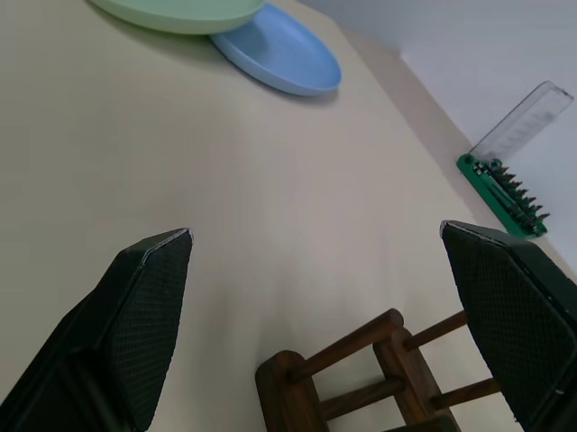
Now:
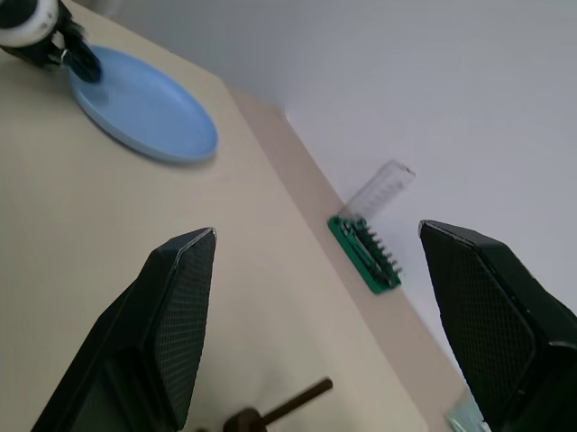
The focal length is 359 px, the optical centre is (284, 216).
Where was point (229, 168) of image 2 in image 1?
[351, 104]
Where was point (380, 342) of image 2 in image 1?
hidden
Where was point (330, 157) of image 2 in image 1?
[455, 93]
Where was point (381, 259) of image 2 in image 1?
[522, 203]
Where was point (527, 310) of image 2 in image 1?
on the gripper
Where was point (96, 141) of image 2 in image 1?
[230, 75]
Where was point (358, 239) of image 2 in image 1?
[494, 180]
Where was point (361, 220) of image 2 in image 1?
[495, 161]
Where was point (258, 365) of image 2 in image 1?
[400, 291]
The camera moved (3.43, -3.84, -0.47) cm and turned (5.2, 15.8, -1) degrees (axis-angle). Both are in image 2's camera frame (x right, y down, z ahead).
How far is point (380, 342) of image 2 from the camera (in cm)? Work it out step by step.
Match in image 1: hidden, so can't triangulate
Depth ≈ 48.1 cm
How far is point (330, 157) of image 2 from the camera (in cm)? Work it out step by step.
Match in image 1: (455, 93)
Lens distortion: small
With the camera's turn undone = (455, 93) rotated by (-5.2, -15.8, 1) degrees = (344, 139)
Disparity in y = 139 − 157 = -18 px
Pixels from centre = 139 − 216 = -77 px
Depth = (focal length × move down − pixels from centre × move ahead) ÷ disparity = (359 × (-3.84) − (-77) × (-0.47)) ÷ (-18) = (-1378.56 − 36.19) ÷ (-18) = -1414.75 ÷ (-18) = 78.6 cm
